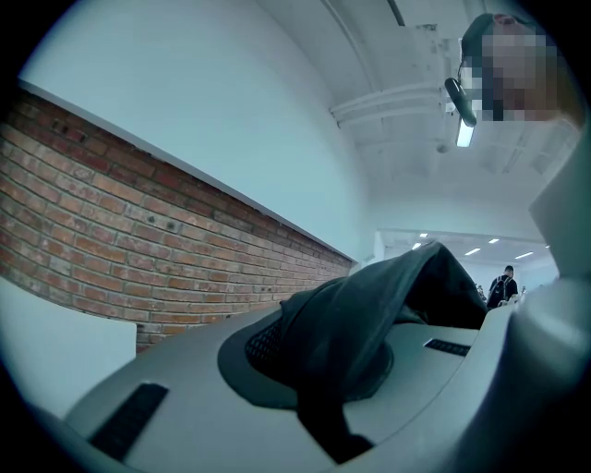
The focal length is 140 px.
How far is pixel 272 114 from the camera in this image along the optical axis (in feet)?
2.124

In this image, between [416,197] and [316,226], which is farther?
[416,197]

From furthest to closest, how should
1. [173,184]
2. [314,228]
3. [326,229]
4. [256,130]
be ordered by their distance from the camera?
[326,229] > [314,228] > [256,130] > [173,184]

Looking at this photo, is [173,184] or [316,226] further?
[316,226]

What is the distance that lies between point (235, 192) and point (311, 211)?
22.96 inches

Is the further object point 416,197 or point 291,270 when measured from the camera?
point 416,197

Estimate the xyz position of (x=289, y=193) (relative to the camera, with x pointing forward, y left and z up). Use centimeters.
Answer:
(81.9, 4.4, 25.0)

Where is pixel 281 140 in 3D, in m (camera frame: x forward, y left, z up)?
(0.722, 0.091, 0.552)

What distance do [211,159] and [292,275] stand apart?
940 millimetres

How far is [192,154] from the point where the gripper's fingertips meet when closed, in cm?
60.0

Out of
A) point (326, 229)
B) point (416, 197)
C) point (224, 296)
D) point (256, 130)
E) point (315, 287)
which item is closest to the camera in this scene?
point (256, 130)

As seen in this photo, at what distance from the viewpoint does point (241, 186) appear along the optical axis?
0.576 m

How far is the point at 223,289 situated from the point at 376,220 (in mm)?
2648

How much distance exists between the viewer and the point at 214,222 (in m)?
0.605

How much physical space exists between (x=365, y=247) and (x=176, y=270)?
8.321 ft

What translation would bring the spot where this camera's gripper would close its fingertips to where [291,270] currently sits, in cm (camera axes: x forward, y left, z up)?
(96.2, 5.0, -22.6)

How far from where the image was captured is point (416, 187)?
6.781 ft

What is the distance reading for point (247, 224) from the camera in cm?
75.0

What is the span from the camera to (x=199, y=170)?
0.433 metres

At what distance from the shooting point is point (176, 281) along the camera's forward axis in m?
0.475

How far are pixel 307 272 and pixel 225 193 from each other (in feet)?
3.129

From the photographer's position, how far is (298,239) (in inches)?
44.01

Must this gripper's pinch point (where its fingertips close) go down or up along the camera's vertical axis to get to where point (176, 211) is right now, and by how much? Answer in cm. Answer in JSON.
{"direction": "up", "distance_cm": 15.2}

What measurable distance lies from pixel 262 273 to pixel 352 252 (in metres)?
1.442

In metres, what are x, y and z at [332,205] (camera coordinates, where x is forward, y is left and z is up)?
(1.291, -0.346, 0.280)

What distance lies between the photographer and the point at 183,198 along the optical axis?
48.2cm

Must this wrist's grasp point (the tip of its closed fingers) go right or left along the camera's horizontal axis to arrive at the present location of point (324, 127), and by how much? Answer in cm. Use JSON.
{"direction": "right", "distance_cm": 24.9}
